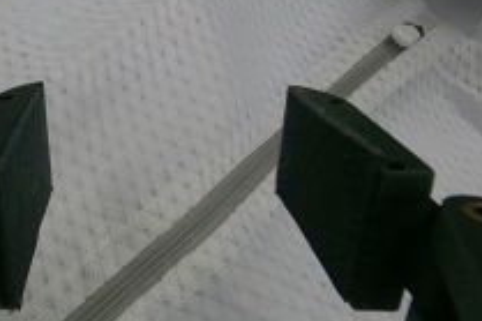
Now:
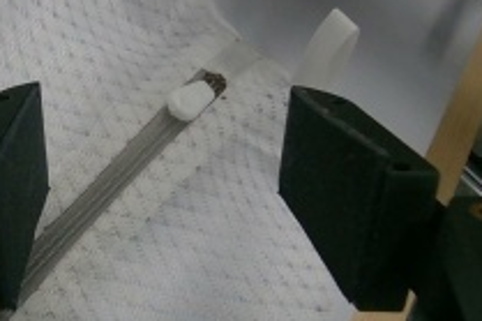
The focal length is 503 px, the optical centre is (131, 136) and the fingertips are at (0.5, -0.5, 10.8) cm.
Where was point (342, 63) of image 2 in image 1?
out of view
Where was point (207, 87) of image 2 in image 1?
[414, 30]
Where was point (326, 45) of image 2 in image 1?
out of view
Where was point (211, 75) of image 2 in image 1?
[412, 26]
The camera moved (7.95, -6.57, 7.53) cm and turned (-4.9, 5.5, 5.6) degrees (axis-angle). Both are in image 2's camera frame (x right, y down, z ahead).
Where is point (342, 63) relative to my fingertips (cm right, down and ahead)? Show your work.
Match in image 1: out of view, so can't triangulate
Depth ~ 16.9 cm
Right of the camera = (x - centre x) * depth / focal length = (342 - 131) * 16.9 / 503 = 7.1 cm
Down from the camera = (y - centre y) * depth / focal length = (63 - 136) * 16.9 / 503 = -2.5 cm
Offset = (right, down, depth) - fingertips = (7.1, -2.5, 16.9) - (0.5, -0.5, 10.8) = (6.6, -2.0, 6.1) cm
Is that point where the fingertips would close? no
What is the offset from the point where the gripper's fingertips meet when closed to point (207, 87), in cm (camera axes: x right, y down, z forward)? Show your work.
Match in image 1: (414, 30)
Lens distortion: small
With the camera's turn undone = (414, 30) rotated by (4.9, -5.5, -5.6) degrees = (346, -34)
Shift in x = 346 - 207 = 139 px
Pixels from centre = 346 - 131 = 215 px
Depth = (focal length * move right - pixels from centre * move ahead) / shift = (503 * 7.95 - 215 * 7.53) / 139 = (3998.85 - 1618.95) / 139 = 2379.9 / 139 = 17.1 cm
Right of the camera = (x - centre x) * depth / focal length = (207 - 131) * 17.1 / 503 = 2.6 cm
Down from the camera = (y - centre y) * depth / focal length = (87 - 136) * 17.1 / 503 = -1.7 cm
Offset = (right, down, depth) - fingertips = (2.6, -1.7, 17.1) - (0.5, -0.5, 10.8) = (2.1, -1.2, 6.3) cm
Is that point where the fingertips would close? no
